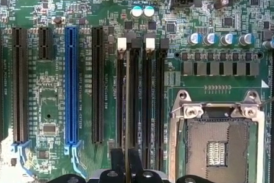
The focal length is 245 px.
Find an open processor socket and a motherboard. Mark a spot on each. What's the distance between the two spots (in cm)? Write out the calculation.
Open processor socket: at (216, 151), depth ≈ 19.6 cm
Motherboard: at (51, 116), depth ≈ 19.7 cm
Difference across the image ≈ 13.6 cm
Depth difference = 19.7 - 19.6 = 0.1 cm
Total distance = √(difference across the image² + depth difference²) = √(13.6² + 0.1²) = 13.6 cm
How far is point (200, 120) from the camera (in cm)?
19.3
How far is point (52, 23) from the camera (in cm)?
19.5
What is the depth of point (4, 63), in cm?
19.6
